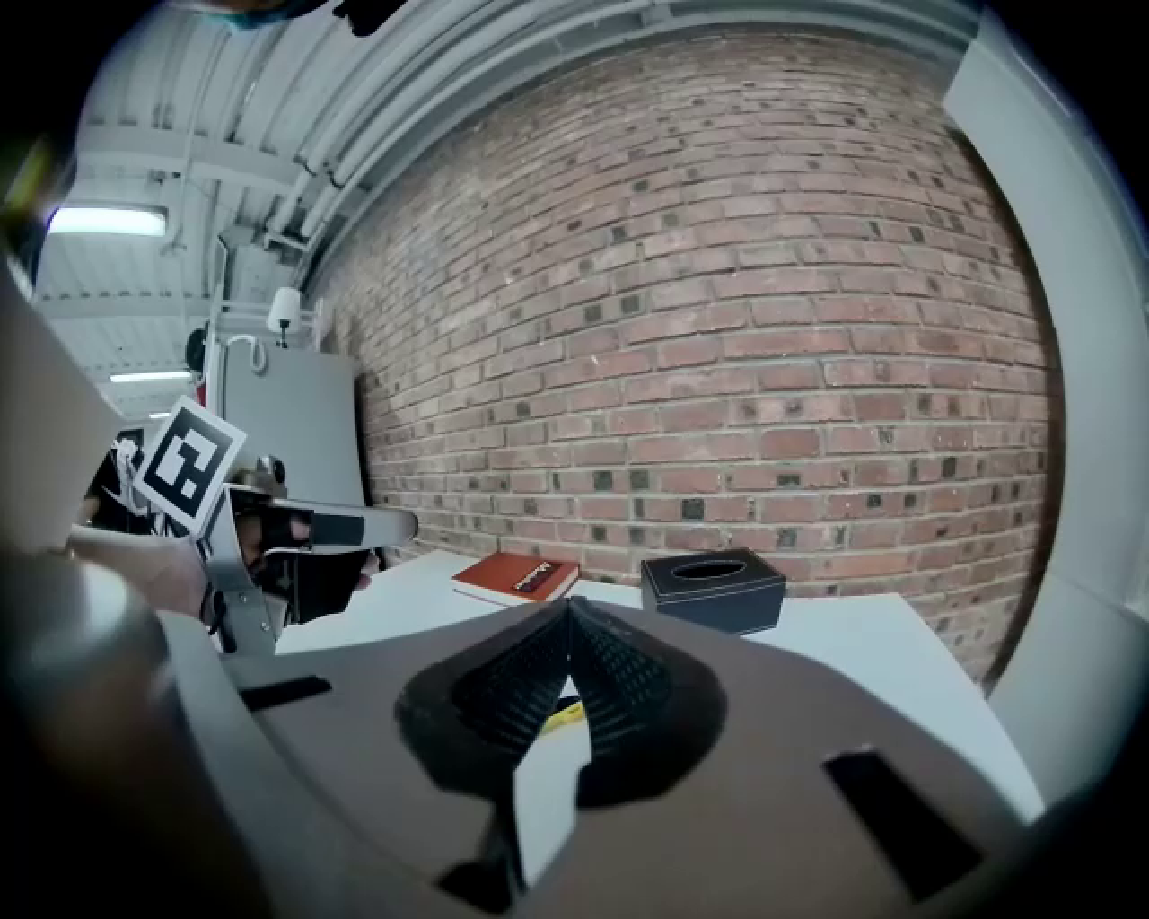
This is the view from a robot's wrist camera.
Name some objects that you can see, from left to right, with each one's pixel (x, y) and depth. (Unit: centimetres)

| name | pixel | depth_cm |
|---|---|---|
| red book | [503, 578] | 53.7 |
| black tissue box | [731, 591] | 32.6 |

